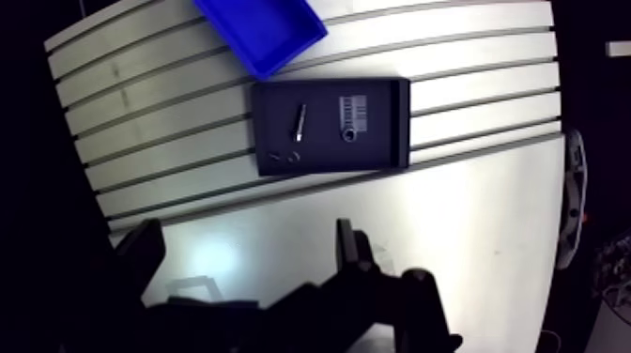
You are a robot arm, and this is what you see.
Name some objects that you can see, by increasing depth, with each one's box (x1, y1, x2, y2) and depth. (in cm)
1. blue plastic bin: [194, 0, 327, 80]; 44.7 cm
2. small metal screw: [294, 103, 306, 143]; 48.2 cm
3. black tray: [252, 78, 410, 176]; 49.1 cm
4. metal ring: [342, 128, 357, 143]; 49.3 cm

